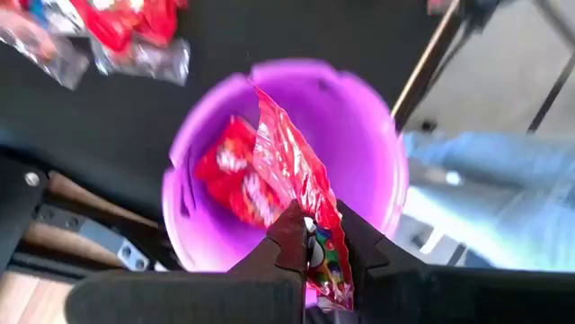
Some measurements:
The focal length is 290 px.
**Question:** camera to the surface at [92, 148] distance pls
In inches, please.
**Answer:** 10.4 in

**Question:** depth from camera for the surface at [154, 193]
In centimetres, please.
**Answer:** 29.2 cm

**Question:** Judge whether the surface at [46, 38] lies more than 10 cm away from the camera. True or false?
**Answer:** true

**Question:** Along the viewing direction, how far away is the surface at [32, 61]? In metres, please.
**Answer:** 0.231 m

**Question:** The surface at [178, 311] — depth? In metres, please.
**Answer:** 0.035 m

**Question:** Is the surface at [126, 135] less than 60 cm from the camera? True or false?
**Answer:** true

